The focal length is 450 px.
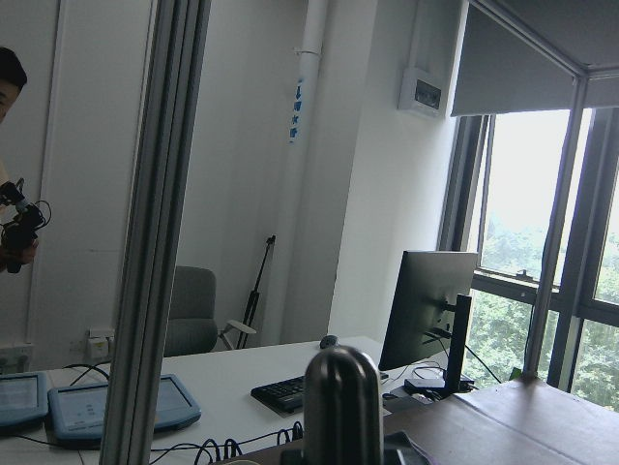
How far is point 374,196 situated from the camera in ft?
8.73

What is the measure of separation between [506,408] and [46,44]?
2428mm

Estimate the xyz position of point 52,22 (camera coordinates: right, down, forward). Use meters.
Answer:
(-1.229, -1.014, 2.137)

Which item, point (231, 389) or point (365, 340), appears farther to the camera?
point (365, 340)

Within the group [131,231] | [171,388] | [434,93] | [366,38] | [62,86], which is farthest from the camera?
[434,93]

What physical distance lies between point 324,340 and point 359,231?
1013 mm

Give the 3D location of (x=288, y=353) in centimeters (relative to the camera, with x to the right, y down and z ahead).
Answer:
(-7.6, 41.9, 160.0)

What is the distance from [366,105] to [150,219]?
209.7 cm

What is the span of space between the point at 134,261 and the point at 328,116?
2.20 metres

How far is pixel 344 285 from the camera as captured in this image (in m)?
2.62

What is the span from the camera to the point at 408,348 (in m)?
1.25

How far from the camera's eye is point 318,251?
8.737 feet

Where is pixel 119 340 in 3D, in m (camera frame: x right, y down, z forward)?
(-0.252, 0.139, 0.595)

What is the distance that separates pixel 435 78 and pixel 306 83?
817 mm

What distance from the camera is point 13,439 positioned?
2.905 feet

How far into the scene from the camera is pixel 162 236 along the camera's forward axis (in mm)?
595

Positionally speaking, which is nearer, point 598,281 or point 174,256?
point 174,256

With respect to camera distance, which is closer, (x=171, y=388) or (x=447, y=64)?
(x=171, y=388)

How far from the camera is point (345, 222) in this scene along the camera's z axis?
8.325 feet

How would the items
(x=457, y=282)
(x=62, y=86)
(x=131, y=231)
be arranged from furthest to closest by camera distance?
(x=62, y=86), (x=457, y=282), (x=131, y=231)

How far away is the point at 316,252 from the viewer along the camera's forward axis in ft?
8.76

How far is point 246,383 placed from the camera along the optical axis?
129.6cm

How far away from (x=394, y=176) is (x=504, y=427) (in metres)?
1.91
